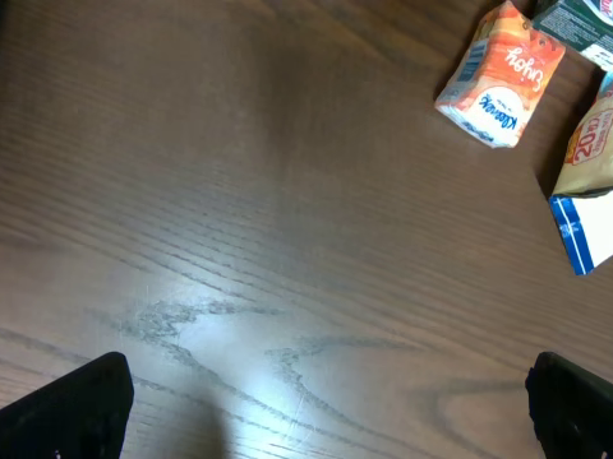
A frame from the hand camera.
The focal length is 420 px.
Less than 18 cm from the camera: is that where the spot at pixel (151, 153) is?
No.
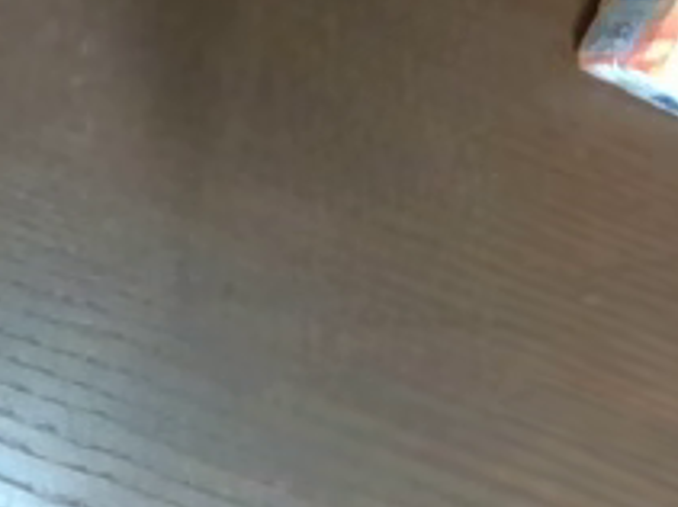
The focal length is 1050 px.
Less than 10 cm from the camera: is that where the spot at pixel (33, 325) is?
No.
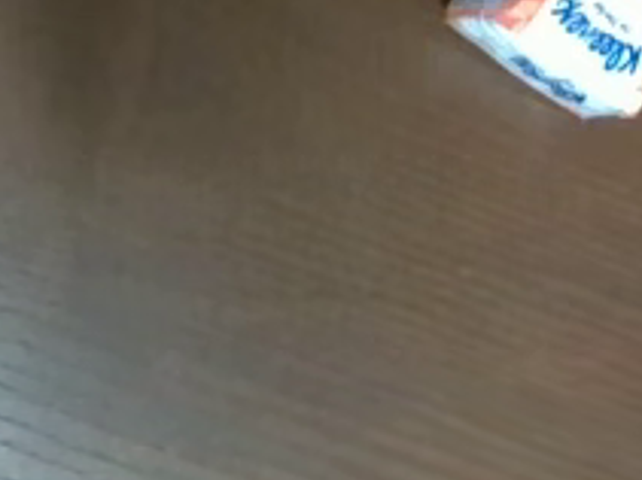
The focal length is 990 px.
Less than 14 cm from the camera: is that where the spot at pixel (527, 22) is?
No.
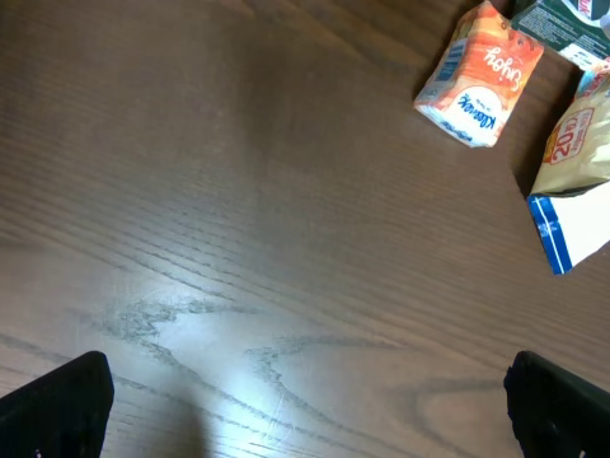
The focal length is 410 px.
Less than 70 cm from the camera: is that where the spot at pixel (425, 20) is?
Yes.
